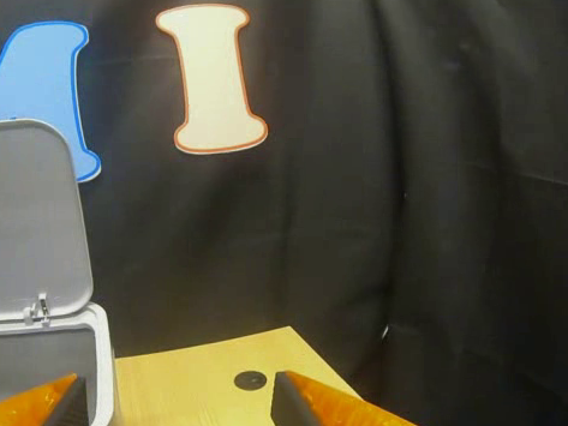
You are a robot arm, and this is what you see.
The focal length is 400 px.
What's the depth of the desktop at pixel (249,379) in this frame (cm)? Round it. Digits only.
60
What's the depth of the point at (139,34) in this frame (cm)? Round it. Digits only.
52
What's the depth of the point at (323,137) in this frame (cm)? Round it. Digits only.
73
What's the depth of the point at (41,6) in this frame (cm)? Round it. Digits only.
42
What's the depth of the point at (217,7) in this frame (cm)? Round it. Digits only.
58
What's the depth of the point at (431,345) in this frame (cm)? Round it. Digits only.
77
